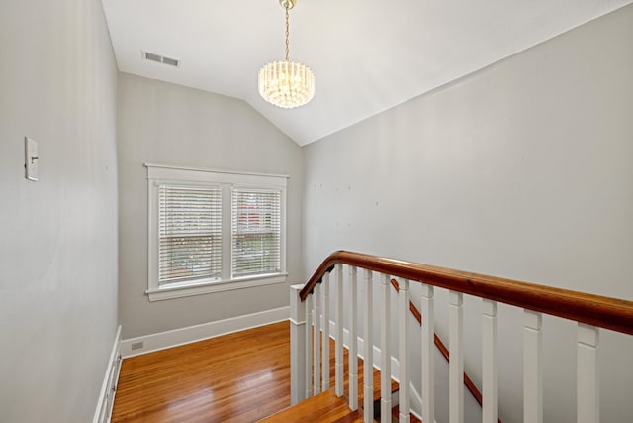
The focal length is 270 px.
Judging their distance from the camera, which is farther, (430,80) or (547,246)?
(430,80)

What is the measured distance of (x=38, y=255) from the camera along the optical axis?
856mm

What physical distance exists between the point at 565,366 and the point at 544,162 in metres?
1.23

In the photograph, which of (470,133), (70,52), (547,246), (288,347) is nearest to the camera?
(70,52)

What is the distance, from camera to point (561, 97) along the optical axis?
64.1 inches

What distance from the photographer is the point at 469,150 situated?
6.86 ft

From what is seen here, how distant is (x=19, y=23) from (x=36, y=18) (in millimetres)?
156

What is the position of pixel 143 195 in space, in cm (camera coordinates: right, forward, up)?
(-201, 319, 18)

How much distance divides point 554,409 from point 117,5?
420 cm

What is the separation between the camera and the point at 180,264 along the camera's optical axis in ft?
11.2

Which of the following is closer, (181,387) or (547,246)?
(547,246)

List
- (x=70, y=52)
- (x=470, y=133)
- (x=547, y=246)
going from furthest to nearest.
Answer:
(x=470, y=133) → (x=547, y=246) → (x=70, y=52)

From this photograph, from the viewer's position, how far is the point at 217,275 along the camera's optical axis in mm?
3637

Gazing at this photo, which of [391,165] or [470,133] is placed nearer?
[470,133]

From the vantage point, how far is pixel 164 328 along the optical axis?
329 centimetres

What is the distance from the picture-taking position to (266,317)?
13.0 ft

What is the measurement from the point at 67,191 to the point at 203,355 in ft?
8.75

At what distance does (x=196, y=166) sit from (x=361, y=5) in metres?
2.54

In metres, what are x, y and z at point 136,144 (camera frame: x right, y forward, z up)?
(-2.06, 3.14, 0.77)

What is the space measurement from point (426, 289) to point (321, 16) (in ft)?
7.09

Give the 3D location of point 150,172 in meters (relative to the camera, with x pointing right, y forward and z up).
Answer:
(-1.93, 3.20, 0.45)

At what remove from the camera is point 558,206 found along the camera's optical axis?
1646mm

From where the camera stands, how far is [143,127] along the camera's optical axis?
10.4 ft
